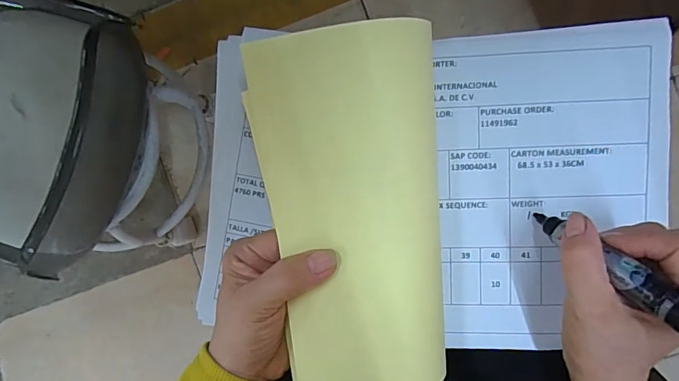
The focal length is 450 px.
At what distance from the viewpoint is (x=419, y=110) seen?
0.831 ft

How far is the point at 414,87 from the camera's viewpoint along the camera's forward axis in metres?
0.250

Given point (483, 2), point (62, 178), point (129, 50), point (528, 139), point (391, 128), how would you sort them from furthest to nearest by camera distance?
point (483, 2), point (129, 50), point (62, 178), point (528, 139), point (391, 128)

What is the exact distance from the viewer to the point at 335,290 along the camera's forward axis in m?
0.256

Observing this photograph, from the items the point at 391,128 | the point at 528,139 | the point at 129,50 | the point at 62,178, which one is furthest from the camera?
the point at 129,50

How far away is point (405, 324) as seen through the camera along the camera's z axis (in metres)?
0.253

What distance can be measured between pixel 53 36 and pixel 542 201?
0.564m

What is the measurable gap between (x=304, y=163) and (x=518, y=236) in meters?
0.156

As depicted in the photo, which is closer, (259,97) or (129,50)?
(259,97)

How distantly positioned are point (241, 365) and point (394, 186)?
140 millimetres

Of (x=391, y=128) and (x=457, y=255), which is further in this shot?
(x=457, y=255)

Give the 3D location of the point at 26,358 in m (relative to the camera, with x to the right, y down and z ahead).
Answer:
(-0.530, 0.287, 0.754)

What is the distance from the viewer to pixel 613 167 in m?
0.293

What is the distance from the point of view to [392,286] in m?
0.253

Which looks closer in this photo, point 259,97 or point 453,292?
point 259,97

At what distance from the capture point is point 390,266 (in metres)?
0.252

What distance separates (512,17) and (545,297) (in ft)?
1.758

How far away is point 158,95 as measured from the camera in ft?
1.998

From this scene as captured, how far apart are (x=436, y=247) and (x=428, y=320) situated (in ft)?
0.144

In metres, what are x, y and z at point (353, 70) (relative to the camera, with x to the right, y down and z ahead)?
(0.008, -0.063, 0.242)

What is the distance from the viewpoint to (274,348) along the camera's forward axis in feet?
0.880

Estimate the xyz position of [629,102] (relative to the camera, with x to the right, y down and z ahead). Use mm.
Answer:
(190, -58, 292)

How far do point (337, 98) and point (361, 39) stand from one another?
0.033m
